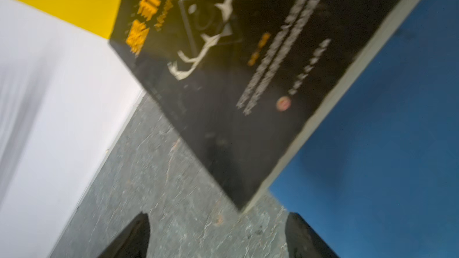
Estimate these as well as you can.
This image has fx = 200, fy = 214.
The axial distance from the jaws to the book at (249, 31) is 5.5cm.
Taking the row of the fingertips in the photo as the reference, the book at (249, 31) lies above it.
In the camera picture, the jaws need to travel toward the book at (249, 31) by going up.
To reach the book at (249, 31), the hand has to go right.
